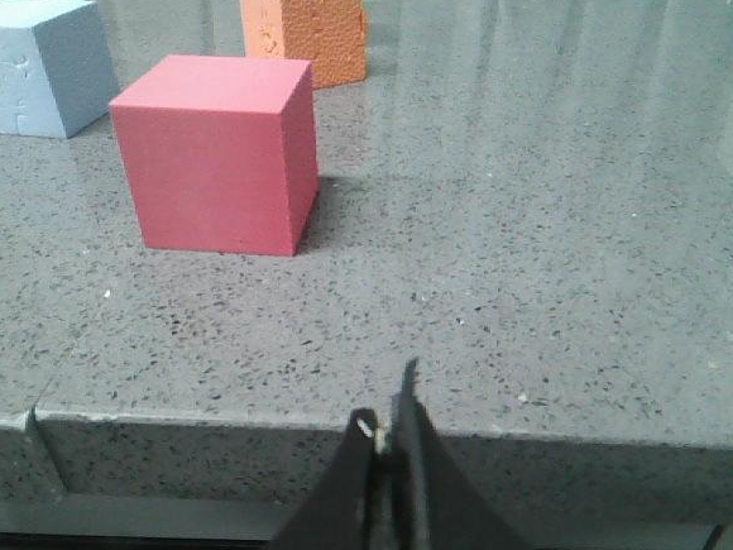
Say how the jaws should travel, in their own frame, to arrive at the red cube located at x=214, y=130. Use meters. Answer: left: 0.062, then up: 0.044, then forward: 0.128
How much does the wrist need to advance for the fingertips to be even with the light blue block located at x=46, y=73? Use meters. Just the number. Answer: 0.242
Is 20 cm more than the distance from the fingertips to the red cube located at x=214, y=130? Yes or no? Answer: yes
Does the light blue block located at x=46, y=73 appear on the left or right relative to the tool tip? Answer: left
